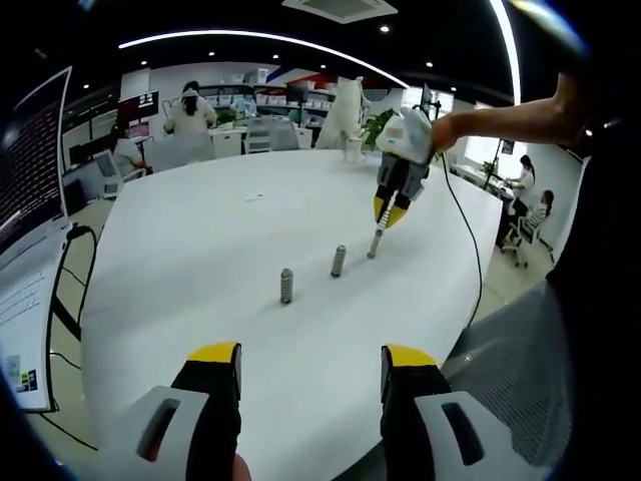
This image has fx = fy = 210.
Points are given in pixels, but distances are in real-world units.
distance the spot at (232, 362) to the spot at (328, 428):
16 cm
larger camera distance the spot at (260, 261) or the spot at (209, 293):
the spot at (260, 261)
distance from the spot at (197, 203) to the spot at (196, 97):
212 cm
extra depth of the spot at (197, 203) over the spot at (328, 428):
36 cm
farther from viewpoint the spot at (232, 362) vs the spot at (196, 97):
the spot at (196, 97)
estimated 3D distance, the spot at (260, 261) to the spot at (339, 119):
156 cm
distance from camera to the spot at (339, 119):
147 cm
